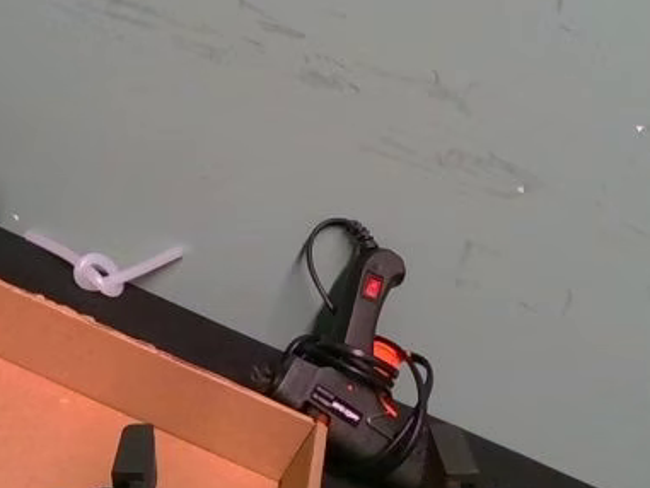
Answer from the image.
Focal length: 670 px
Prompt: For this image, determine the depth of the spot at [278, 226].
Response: 38 cm.

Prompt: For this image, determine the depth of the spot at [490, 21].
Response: 33 cm.

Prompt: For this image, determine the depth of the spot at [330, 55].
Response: 35 cm.

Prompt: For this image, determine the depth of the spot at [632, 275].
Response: 37 cm.

